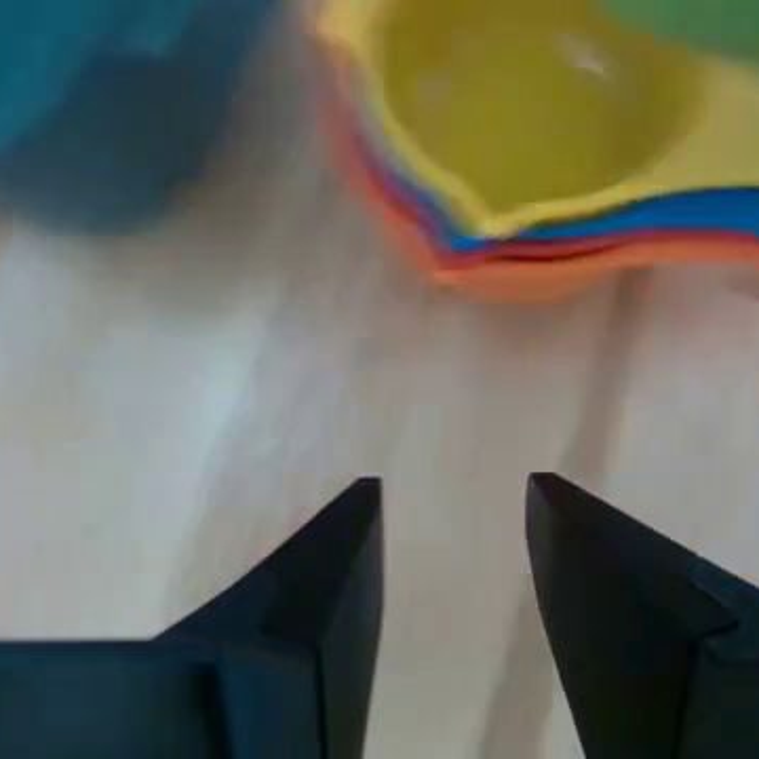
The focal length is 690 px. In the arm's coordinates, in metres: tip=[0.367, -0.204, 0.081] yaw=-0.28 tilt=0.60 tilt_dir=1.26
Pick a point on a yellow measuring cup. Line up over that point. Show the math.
Yellow measuring cup: at (549, 117)
Going straight down, the gripper lands at: (424, 528)
Offset right in the image ≈ 0.026 m
Offset up in the image ≈ 0.089 m
Image right, in the arm's axes = (cos(yaw), sin(yaw)) = (cos(-0.28), sin(-0.28)) = (0.961, -0.276)
Image up, in the arm's axes = (-sin(yaw), cos(yaw)) = (0.276, 0.961)
Move = offset right × image right + offset up × image up = 0.026 × (0.961, -0.276) + 0.089 × (0.276, 0.961) = (0.050, 0.078) m
Target = tip + move = (0.367, -0.204) + (0.050, 0.078) = (0.417, -0.126) m
Length of the move = √(0.050² + 0.078²) = 0.093 m
Lined up before the move (within 0.02 m)? 0.093 ≥ 0.02, so no
